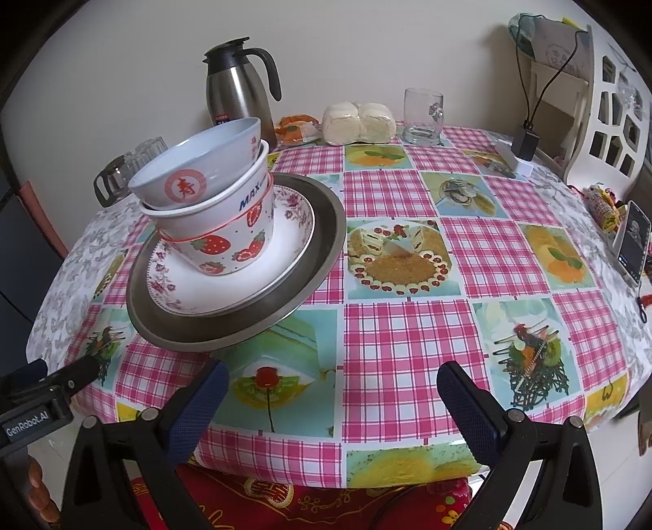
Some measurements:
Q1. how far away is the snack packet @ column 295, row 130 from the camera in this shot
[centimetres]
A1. 43.6cm

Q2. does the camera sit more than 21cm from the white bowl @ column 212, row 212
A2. no

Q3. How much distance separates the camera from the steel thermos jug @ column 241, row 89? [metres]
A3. 0.342m

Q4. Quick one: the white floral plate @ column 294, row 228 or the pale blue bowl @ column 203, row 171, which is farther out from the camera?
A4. the white floral plate

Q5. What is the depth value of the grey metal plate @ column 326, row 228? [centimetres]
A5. 21.1cm

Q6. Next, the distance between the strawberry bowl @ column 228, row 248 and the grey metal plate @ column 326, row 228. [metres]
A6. 0.083m

